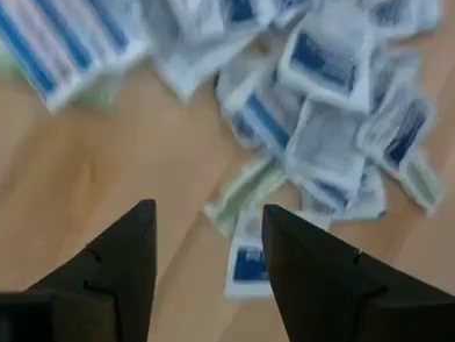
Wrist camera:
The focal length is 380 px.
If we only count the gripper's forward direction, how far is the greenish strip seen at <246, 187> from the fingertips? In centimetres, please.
Roughly 7.6 centimetres ahead of the tips.
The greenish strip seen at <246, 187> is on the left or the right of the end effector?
Should be right.
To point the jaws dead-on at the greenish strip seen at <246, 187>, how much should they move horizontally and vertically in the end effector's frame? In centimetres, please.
Move 2.3 centimetres right and 2.6 centimetres down.
